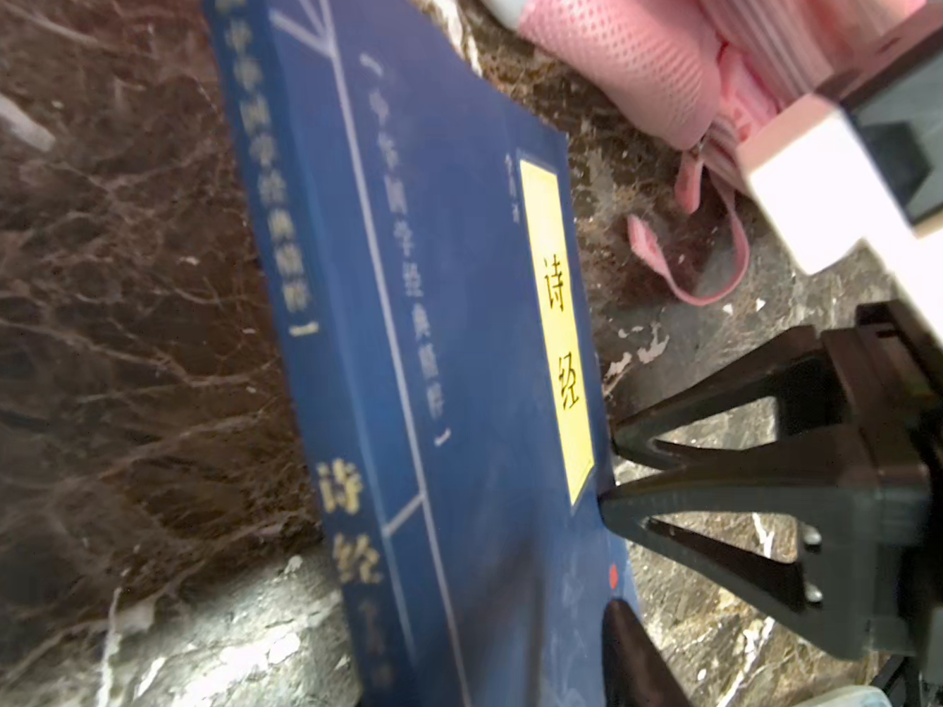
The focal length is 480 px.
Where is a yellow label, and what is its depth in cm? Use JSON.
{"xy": [538, 180], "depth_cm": 13.2}
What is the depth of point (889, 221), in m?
0.097
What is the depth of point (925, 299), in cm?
9.9
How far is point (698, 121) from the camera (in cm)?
17.2
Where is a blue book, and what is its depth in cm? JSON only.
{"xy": [407, 180], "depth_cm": 6.6}
